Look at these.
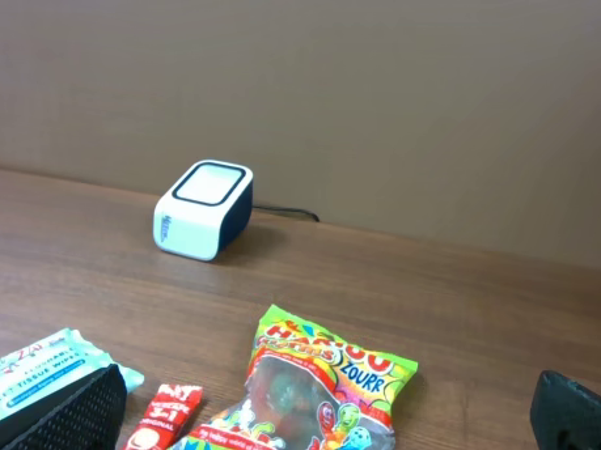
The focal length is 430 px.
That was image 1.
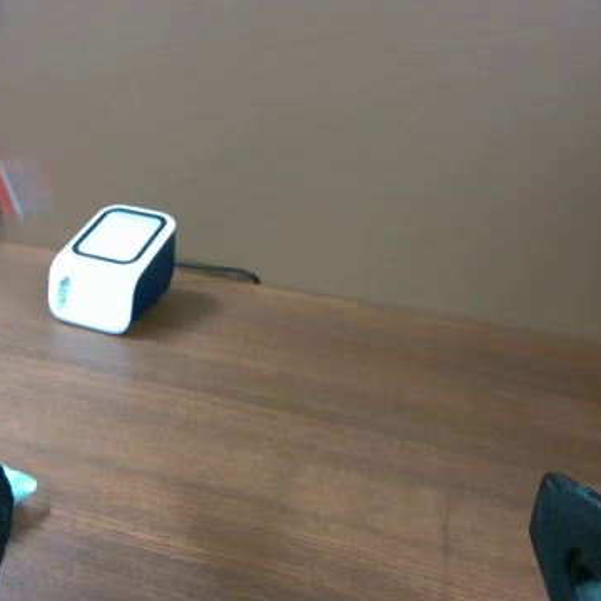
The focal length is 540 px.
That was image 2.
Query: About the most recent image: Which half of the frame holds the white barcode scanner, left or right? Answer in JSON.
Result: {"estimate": "left"}
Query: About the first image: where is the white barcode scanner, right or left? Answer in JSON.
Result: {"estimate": "left"}
